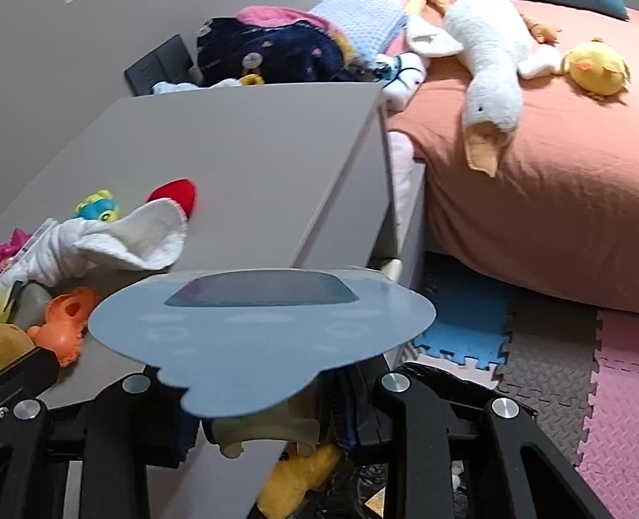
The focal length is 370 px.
Depth check: is the surface at (90, 103) in front of the surface at (164, 457) from the camera's point of view? Yes or no?
=> no
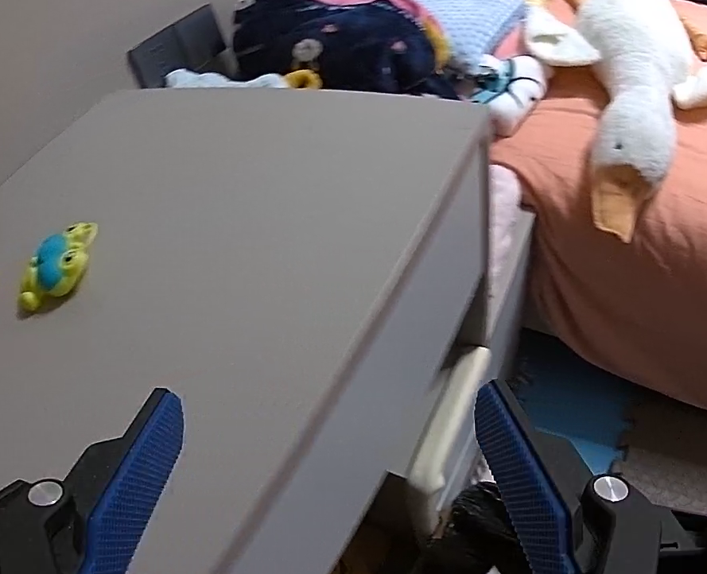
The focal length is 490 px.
Depth check: is the surface at (33, 466) in front of the surface at (526, 120) from the camera's point of view? Yes or no?
=> yes
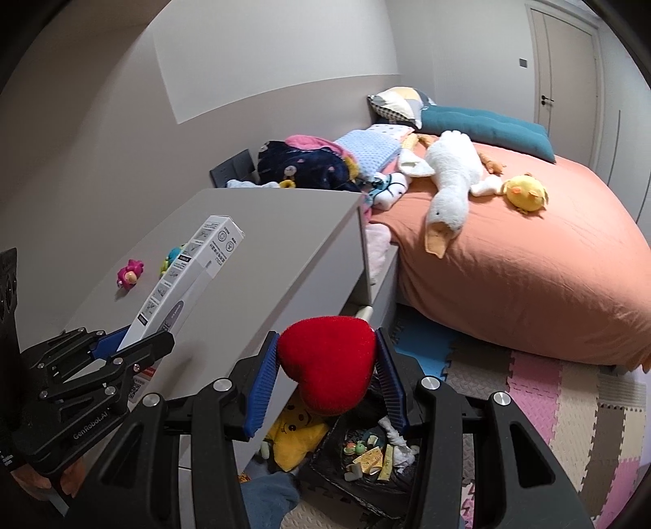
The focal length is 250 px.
Depth check: is the surface at (396, 378) in front of the surface at (375, 475) from the camera's point of view? Yes or no?
=> yes
